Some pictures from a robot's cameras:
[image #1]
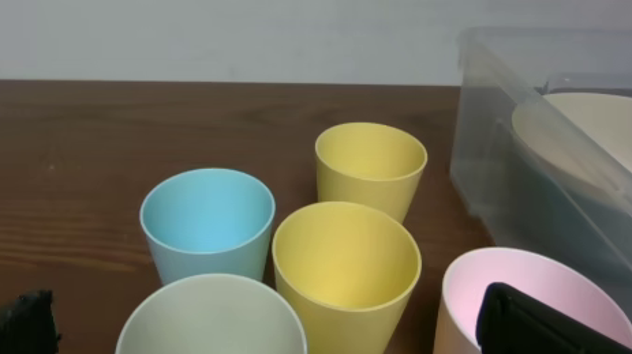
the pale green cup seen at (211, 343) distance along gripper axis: 8.4 cm.
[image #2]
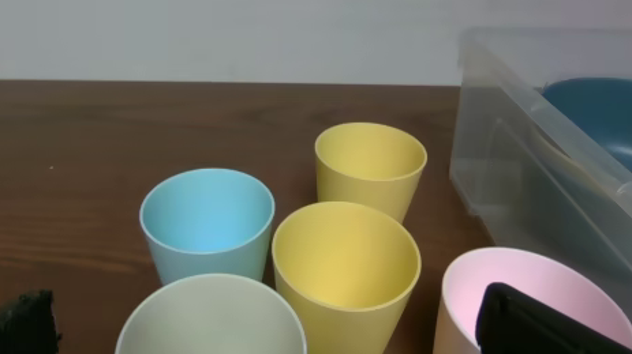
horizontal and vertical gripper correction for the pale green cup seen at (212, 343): Left: 2.2 cm / down: 10.9 cm.
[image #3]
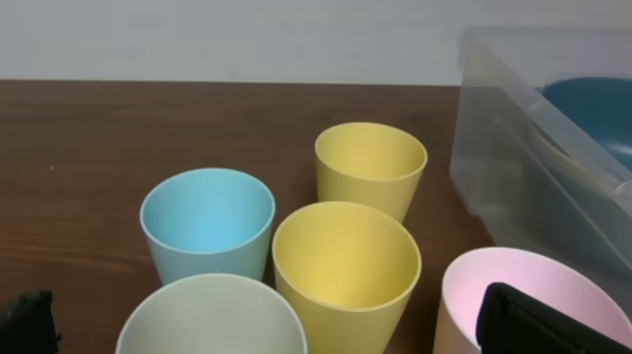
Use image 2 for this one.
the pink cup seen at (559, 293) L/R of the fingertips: Right.
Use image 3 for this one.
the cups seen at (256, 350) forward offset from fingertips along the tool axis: 8.4 cm.
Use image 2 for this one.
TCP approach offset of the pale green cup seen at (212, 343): 8.4 cm.
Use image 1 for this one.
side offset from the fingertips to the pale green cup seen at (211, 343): Left: 2.3 cm.
